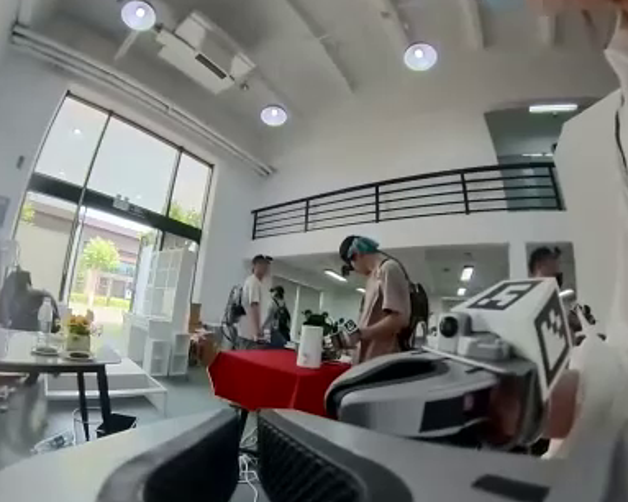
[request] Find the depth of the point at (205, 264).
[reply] Roughly 479 cm.
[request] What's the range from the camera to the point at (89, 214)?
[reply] Roughly 314 cm.
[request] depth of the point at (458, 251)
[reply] Roughly 412 cm.
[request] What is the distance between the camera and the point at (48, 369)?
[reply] Roughly 50 cm.
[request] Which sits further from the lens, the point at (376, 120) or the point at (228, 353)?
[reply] The point at (376, 120).
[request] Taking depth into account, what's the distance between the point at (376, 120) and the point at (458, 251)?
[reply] Roughly 304 cm.
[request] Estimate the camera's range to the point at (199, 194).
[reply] Roughly 518 cm.
